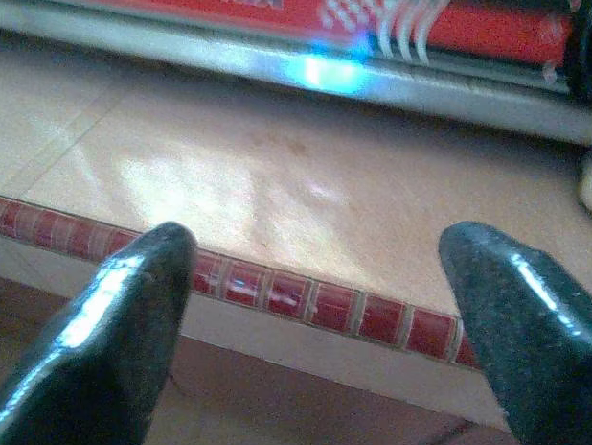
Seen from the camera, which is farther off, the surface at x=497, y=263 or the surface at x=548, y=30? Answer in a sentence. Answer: The more distant is the surface at x=548, y=30.
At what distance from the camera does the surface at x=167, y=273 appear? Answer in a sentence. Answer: The depth is 3.1 inches.
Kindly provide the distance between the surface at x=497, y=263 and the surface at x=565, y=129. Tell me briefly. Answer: 5.6 inches
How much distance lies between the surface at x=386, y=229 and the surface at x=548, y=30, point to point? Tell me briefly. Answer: About 4.4 inches apart.
